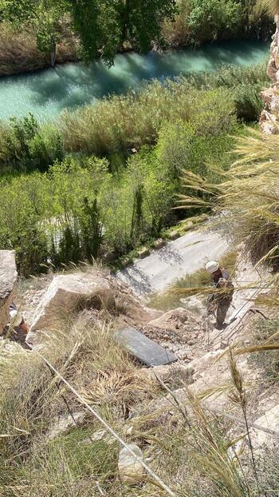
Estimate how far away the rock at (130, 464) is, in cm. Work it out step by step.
Edge pixels: (129, 443), (133, 484)
Physical size ≈ 21.0 cm
Apparent size = √((133 − 129)² + (484 − 443)²) = 41 px
Focal length ≈ 570 px
Distance = focal length × physical size ÷ apparent size = 570 × 21.0 ÷ 41 = 292.0 cm
